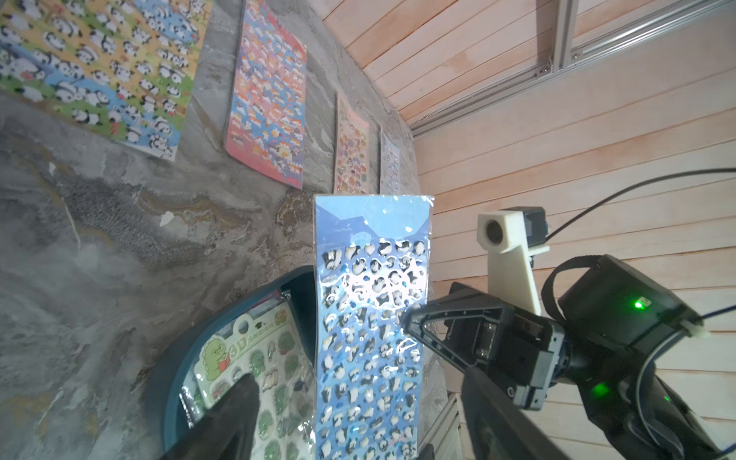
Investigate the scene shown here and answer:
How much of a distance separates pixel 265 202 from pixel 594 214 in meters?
0.69

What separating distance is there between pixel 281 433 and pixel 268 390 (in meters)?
0.04

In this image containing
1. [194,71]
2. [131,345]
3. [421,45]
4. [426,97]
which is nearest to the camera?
[131,345]

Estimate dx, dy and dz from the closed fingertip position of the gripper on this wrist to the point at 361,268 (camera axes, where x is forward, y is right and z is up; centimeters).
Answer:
(7.8, 0.0, 3.0)

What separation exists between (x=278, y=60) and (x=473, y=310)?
352mm

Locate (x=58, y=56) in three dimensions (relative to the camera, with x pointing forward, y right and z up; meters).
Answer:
(0.162, -0.191, 0.106)

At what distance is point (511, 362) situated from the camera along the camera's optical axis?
198mm

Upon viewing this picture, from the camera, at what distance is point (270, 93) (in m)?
0.31

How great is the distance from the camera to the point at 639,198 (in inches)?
21.32

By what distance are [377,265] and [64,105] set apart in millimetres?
219

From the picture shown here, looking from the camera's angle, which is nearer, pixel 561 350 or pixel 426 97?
pixel 561 350

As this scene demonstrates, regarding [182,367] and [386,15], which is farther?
[386,15]

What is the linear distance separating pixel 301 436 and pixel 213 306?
0.14 metres

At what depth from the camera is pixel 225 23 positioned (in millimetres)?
273

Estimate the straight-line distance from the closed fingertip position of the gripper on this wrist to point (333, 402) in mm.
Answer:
106

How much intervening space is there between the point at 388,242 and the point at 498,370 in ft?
0.43

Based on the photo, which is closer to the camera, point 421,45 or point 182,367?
point 182,367

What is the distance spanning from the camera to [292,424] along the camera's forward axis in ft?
0.76

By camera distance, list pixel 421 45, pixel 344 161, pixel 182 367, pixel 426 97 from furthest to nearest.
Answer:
pixel 426 97 > pixel 421 45 > pixel 344 161 > pixel 182 367

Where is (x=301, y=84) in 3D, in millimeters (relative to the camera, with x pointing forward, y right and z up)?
(352, -82, 193)

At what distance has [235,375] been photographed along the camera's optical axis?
7.73 inches

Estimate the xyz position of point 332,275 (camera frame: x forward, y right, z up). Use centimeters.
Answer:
(16.6, -1.9, -2.4)

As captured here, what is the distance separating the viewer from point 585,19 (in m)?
0.53

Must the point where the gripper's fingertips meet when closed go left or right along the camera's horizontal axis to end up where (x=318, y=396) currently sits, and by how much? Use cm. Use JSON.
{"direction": "left", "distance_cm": 2.9}

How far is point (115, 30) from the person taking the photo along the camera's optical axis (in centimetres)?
18.9

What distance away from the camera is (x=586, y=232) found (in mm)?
581

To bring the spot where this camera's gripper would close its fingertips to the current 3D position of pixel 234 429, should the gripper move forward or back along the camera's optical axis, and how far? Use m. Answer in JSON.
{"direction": "back", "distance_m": 0.019}
